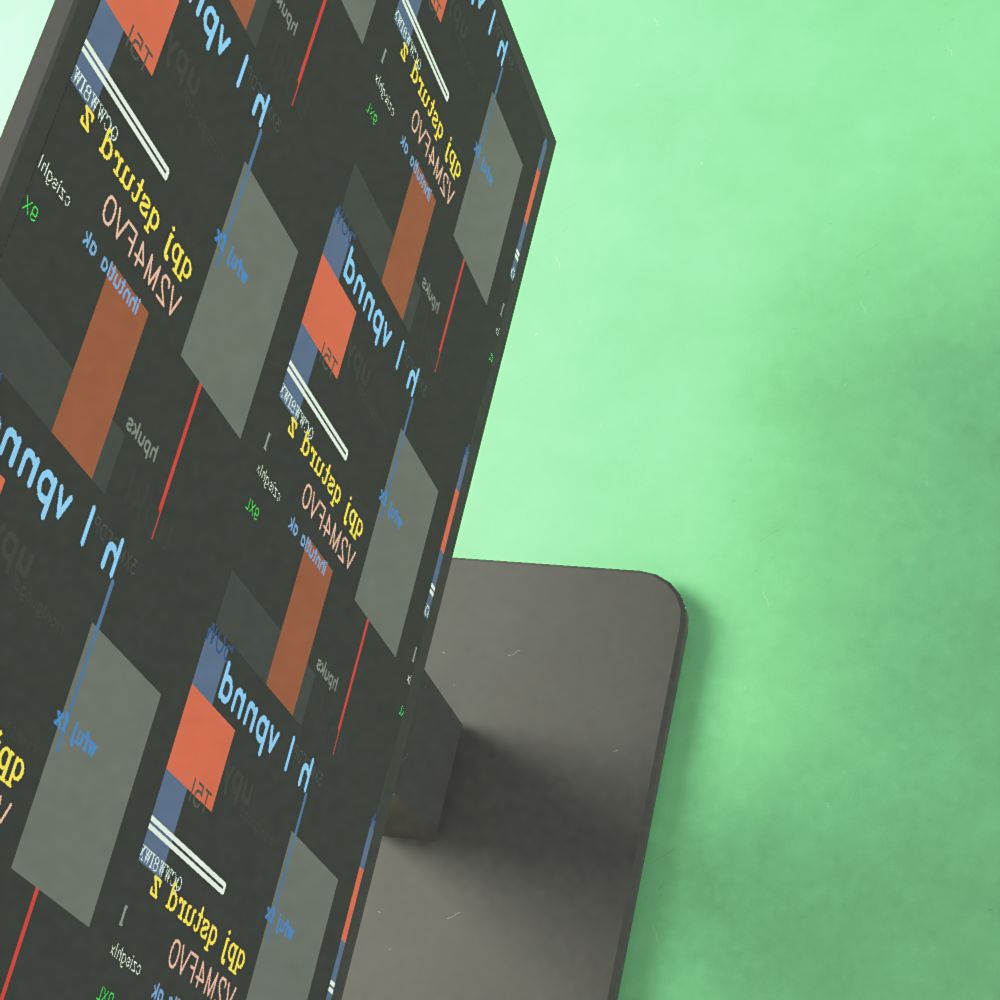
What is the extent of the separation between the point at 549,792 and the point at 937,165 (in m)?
0.36

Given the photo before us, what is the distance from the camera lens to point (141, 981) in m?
0.65

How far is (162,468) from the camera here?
648mm

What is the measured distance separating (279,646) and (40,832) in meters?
0.15

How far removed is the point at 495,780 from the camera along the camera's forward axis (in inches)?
36.26

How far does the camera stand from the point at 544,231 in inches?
42.38

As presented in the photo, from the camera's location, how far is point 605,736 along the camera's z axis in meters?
0.92

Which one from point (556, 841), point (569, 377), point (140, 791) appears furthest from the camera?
point (569, 377)

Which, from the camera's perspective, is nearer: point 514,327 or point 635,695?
point 635,695

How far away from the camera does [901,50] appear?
3.520ft

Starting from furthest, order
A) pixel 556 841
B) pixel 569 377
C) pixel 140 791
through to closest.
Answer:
pixel 569 377
pixel 556 841
pixel 140 791

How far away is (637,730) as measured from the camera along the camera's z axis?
3.001 feet

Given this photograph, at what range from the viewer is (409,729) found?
0.88 m

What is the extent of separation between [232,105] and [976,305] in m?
0.44

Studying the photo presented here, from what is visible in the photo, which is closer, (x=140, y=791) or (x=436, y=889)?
(x=140, y=791)

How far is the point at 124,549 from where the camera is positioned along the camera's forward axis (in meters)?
0.63

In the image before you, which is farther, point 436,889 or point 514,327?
point 514,327

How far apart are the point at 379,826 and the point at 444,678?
0.438 ft

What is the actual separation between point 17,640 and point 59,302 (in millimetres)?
93

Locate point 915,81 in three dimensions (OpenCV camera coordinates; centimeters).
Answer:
(20.6, -20.8, 106.1)

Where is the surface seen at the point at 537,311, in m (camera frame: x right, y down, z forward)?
(0.018, -0.093, 1.053)

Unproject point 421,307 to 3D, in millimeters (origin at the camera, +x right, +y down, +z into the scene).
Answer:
(-31, -76, 838)
